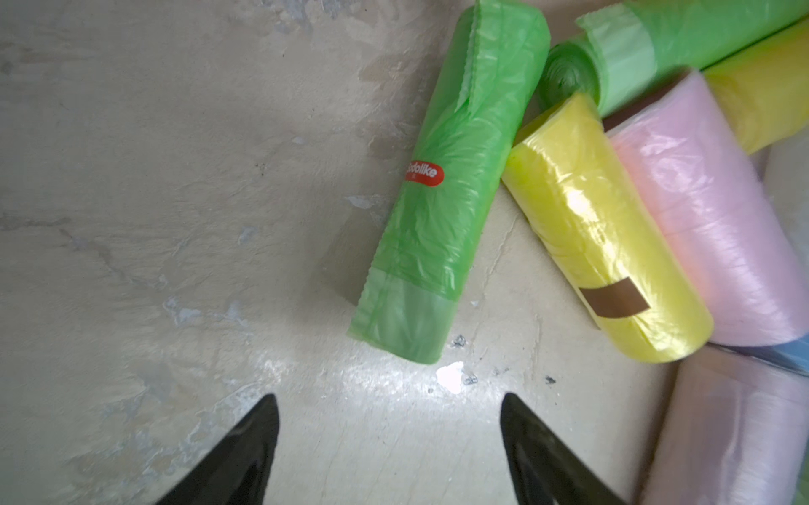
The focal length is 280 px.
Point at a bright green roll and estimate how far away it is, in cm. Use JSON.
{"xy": [501, 39], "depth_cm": 10.9}
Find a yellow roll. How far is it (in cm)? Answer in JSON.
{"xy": [566, 179], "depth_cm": 12.0}
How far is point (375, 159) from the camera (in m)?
0.146
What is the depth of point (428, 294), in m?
0.111
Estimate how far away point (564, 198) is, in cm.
12.3
